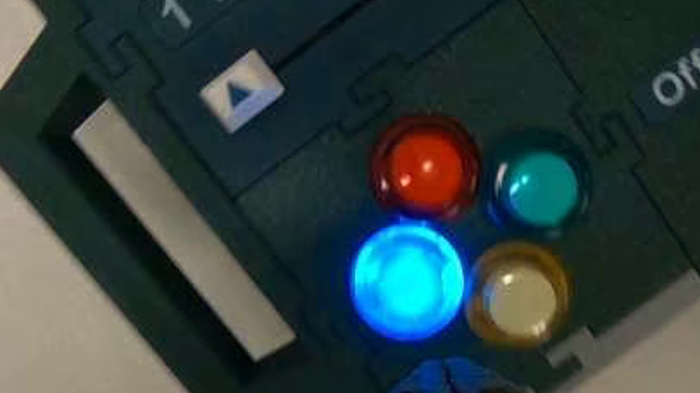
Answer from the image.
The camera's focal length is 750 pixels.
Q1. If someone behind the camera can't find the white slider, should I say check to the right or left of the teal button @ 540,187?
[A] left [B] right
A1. A

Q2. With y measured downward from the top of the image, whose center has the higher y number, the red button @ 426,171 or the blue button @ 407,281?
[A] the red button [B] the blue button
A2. B

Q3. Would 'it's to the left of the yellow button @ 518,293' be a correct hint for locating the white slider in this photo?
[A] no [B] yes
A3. B

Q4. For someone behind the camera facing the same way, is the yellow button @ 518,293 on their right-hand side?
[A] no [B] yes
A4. B

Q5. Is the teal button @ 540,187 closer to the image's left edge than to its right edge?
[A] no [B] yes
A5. A

